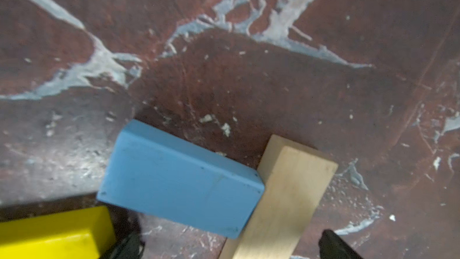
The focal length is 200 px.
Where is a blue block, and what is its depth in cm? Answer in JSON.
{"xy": [169, 179], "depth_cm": 7.7}
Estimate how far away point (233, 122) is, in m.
0.089
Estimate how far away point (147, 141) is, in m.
0.071
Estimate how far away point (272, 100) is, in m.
0.089
